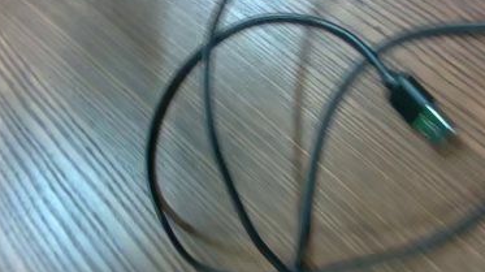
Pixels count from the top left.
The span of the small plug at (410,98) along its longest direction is 3.3 cm.
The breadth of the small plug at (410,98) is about 1.4 cm.
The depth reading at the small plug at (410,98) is 17.5 cm.
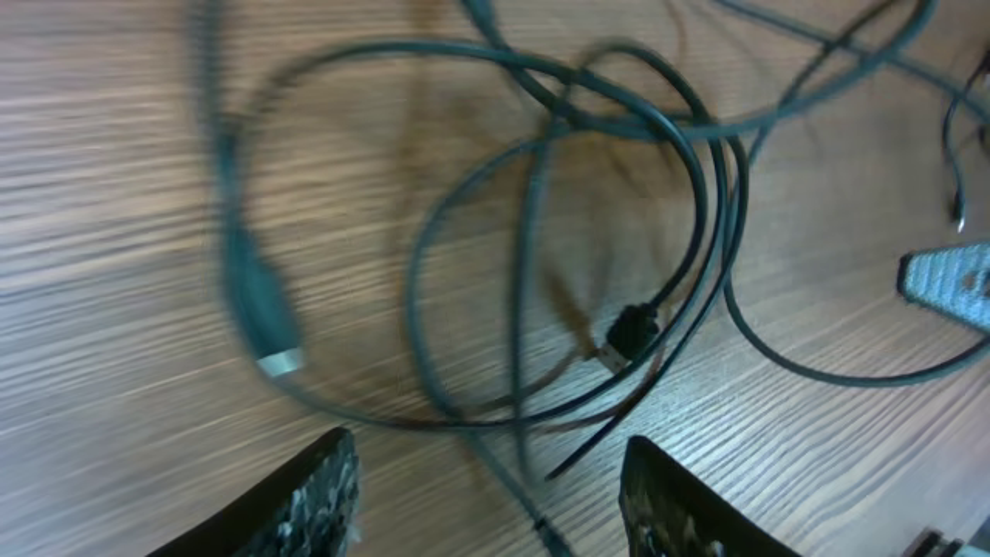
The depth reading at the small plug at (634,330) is 20.6 cm.
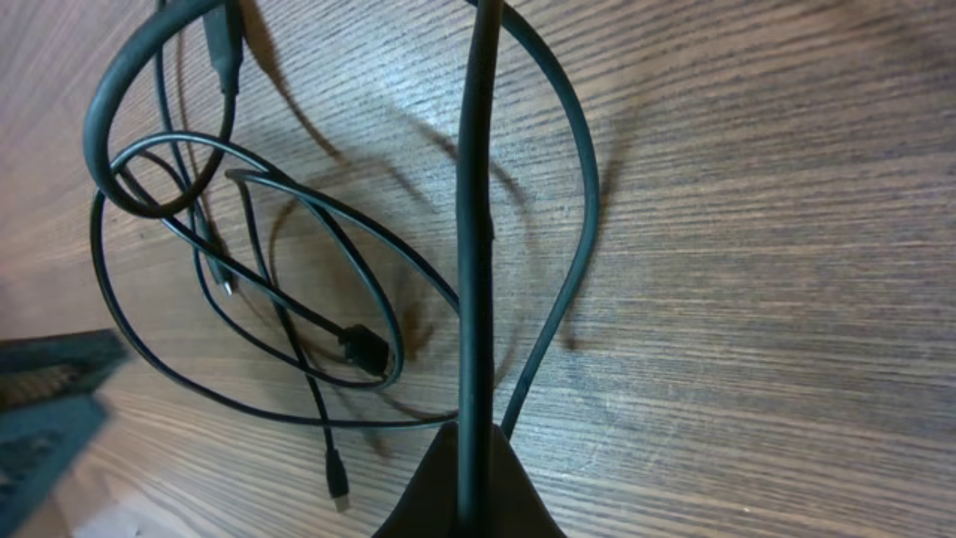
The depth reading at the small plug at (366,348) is 20.7 cm.
